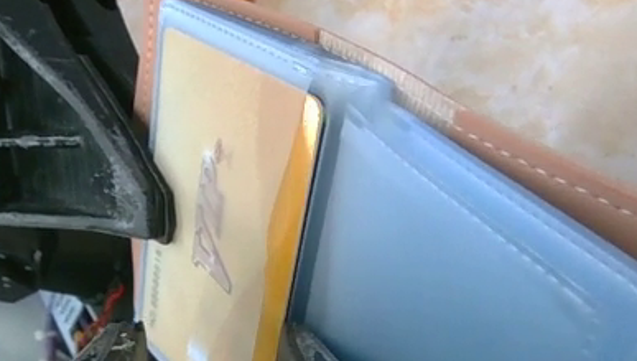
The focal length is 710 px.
Input: Tell me the distance between the camera and pixel (237, 356).
Output: 16.0 cm
Input: Give me the depth of pixel (636, 211).
Output: 10.3 cm
Input: Which has the lower depth value, pixel (469, 5) or pixel (346, 168)?
Output: pixel (346, 168)
Input: Estimate how far pixel (469, 5) lies from pixel (27, 241) in the physical scene.
Output: 28.6 cm
Input: the depth at pixel (277, 348)?
Output: 14.9 cm
Input: Are the camera and pixel (27, 241) more than 18 cm apart? (yes/no)
Output: yes
Input: Pixel (305, 51): less than 25 cm from camera? (yes/no)
Output: yes
